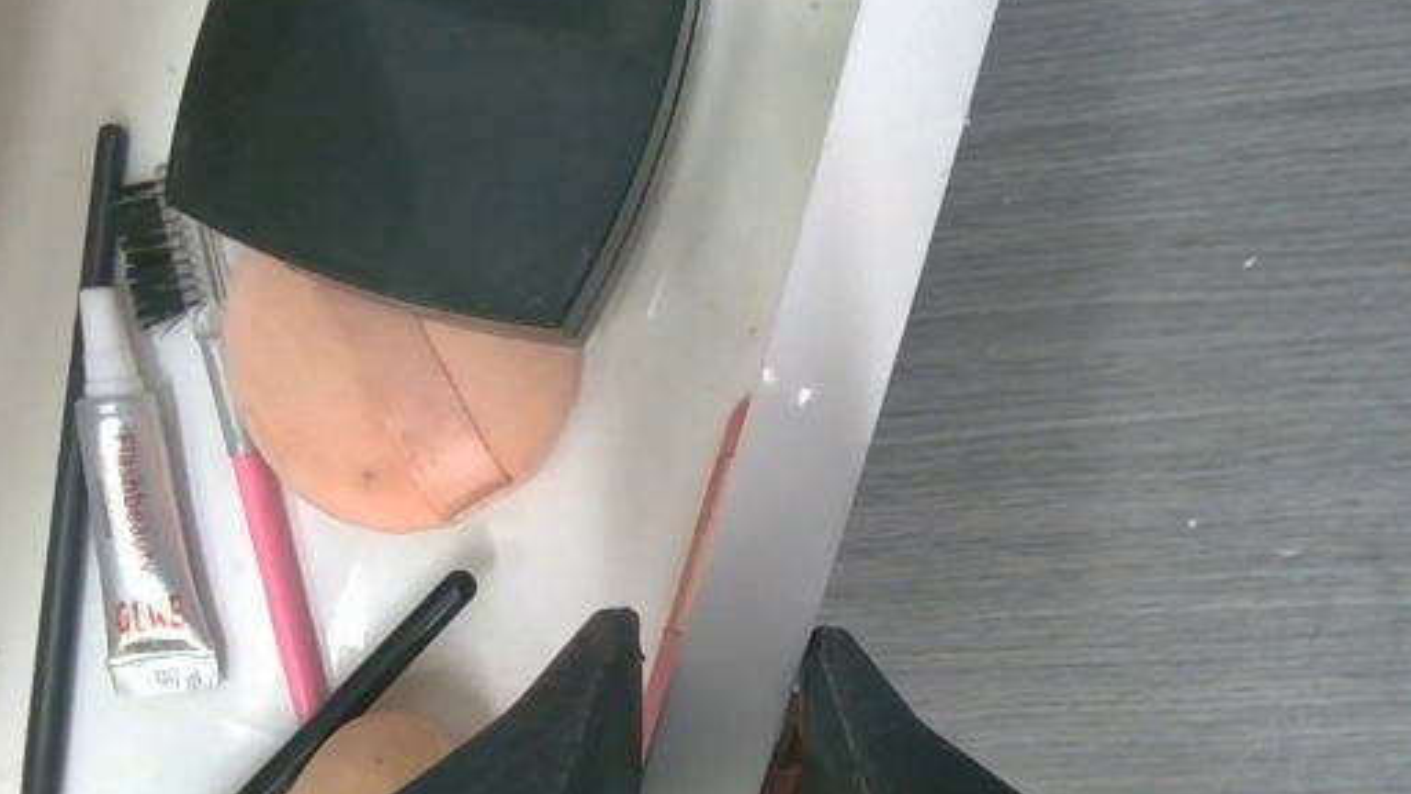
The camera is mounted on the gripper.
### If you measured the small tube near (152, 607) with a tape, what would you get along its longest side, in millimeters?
I'd guess 70 mm.

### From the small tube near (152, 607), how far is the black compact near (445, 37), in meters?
Roughly 0.109 m in a straight line.

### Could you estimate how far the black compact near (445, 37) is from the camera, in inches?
The black compact near (445, 37) sits about 6.5 in away.

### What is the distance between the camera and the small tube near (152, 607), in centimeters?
Close to 20.4 cm.

